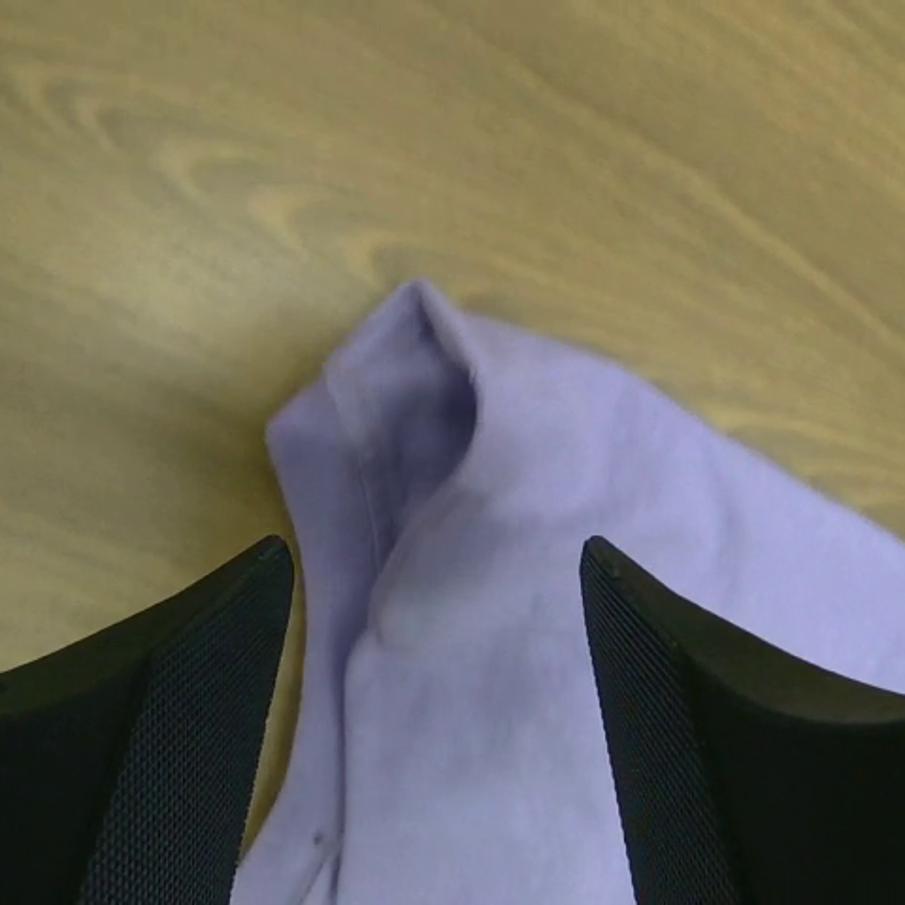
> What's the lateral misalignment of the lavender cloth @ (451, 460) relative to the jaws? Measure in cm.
Right: 0.4 cm.
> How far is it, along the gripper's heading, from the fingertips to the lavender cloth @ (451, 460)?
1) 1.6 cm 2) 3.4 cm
2) 3.4 cm
